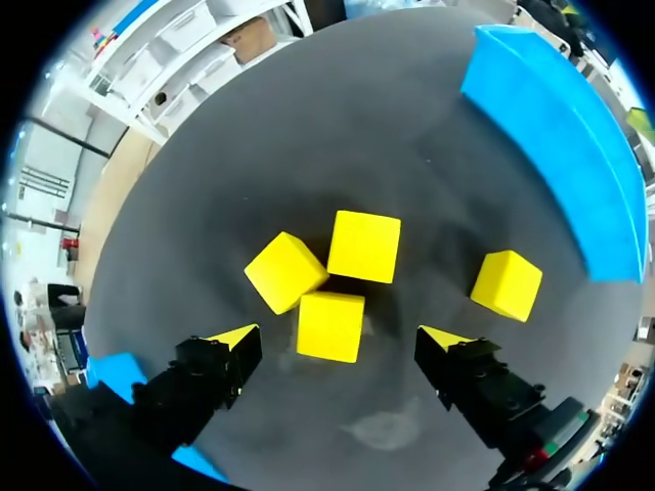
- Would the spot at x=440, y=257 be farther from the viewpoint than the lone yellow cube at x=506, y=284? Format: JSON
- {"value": true}
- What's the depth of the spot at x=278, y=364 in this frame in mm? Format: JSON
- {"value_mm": 126}
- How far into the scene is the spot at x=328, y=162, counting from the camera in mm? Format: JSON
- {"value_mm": 136}
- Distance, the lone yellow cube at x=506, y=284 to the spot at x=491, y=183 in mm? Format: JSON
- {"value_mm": 78}
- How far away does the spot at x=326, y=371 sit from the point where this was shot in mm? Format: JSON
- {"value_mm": 122}
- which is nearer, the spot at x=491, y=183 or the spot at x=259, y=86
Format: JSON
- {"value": "spot at x=491, y=183"}
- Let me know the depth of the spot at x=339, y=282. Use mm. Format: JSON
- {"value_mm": 127}
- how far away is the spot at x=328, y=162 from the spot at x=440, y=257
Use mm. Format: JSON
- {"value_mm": 95}
